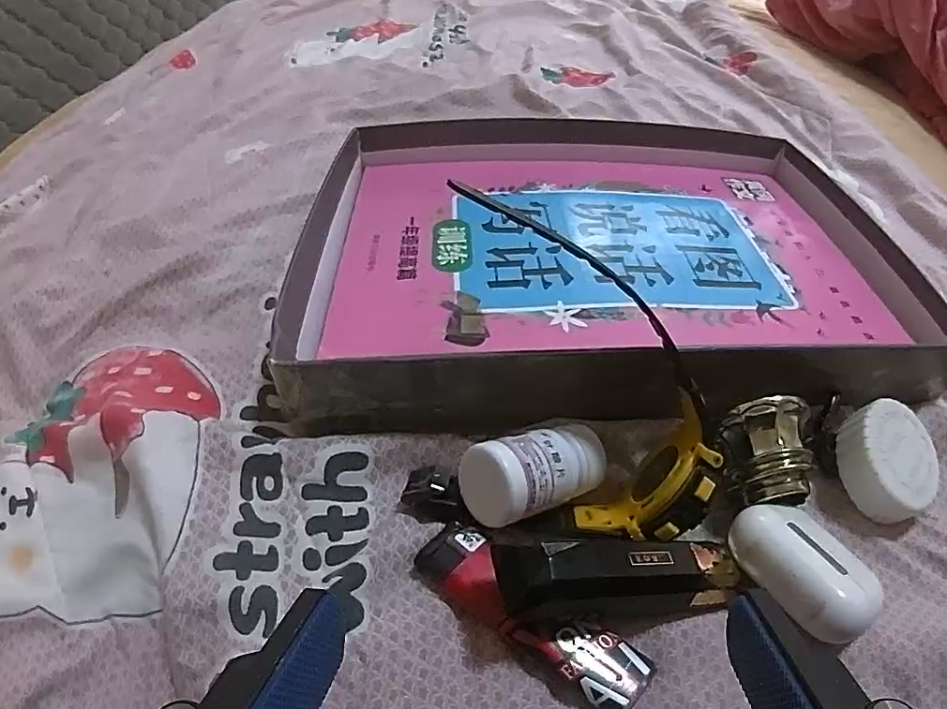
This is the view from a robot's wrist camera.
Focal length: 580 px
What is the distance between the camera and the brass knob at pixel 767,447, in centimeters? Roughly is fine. The brass knob at pixel 767,447 sits about 20 centimeters away.
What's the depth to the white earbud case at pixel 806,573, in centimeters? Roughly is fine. That's 17 centimeters.
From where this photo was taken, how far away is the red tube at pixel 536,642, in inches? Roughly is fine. 6 inches.
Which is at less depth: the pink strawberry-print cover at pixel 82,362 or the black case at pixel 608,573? It's the black case.
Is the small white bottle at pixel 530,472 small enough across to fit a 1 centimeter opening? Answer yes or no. no
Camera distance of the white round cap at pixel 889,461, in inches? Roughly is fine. Roughly 8 inches from the viewpoint.
